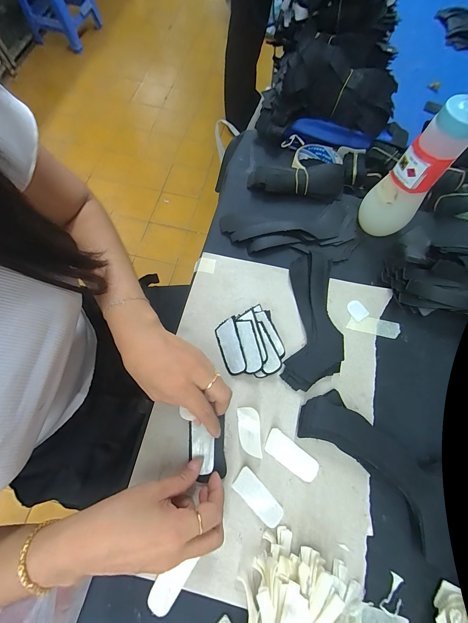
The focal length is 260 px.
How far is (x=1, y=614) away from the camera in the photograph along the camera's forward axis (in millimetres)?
366

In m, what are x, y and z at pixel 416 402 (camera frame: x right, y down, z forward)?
(0.234, 0.117, 0.337)

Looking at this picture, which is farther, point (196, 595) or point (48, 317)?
point (196, 595)

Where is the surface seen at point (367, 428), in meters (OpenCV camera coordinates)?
(0.151, 0.132, 0.296)

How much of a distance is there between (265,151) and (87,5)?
2.25m

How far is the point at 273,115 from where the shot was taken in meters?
0.47

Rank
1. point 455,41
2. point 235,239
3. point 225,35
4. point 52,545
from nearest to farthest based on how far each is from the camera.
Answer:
point 52,545
point 235,239
point 455,41
point 225,35

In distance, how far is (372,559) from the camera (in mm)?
283

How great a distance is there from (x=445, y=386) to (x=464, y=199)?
0.30 metres

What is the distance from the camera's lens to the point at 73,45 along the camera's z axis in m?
1.65

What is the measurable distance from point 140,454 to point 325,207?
0.44m

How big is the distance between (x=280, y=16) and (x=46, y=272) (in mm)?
687

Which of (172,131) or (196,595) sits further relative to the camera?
(172,131)

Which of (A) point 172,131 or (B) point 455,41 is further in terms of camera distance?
(A) point 172,131

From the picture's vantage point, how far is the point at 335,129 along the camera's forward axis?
0.47 m

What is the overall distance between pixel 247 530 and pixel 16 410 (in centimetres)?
26.1

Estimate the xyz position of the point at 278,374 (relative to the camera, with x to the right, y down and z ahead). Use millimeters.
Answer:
(57, 82, 341)

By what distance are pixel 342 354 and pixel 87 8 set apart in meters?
2.64

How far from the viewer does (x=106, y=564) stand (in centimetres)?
21.4

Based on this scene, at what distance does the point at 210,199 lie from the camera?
51.31 inches

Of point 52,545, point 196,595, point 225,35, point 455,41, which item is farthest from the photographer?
point 225,35

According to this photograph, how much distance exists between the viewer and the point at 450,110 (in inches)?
10.39

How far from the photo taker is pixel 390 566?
0.28 m
